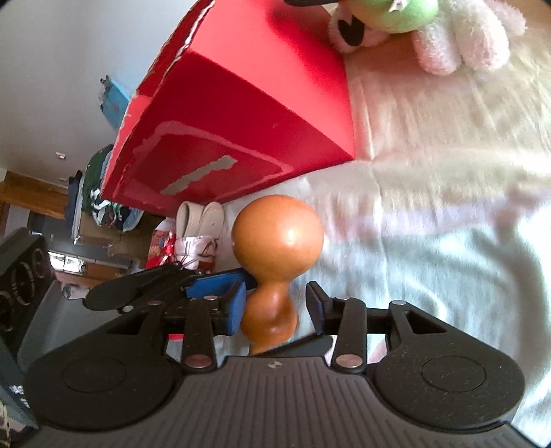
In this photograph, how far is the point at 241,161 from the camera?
181 mm

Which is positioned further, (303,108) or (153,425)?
(303,108)

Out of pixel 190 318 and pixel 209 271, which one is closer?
pixel 190 318

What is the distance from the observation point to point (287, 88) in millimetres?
125

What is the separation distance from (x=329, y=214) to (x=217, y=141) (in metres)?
0.089

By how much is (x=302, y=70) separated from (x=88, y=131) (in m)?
1.405

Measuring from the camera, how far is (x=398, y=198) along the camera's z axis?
0.454 ft

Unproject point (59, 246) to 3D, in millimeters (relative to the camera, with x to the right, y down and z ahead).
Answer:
(-3117, 329, 2700)

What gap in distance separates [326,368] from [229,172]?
0.171 metres

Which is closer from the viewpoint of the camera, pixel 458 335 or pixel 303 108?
pixel 458 335

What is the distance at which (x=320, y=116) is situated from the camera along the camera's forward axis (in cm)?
14.3

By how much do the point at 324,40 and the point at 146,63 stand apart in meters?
0.793

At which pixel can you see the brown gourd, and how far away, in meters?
[277,255], 0.124 meters

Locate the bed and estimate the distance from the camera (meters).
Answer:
(430, 241), 0.119 meters

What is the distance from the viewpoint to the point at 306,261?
130 mm

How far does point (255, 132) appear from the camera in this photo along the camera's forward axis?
0.146 m

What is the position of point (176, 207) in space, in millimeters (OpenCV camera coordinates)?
(-126, -19, 304)

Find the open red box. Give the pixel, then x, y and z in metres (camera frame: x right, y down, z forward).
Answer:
(248, 114), at (-0.015, -0.058, 0.129)

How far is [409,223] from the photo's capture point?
0.429ft

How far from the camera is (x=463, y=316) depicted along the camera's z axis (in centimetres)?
9.7
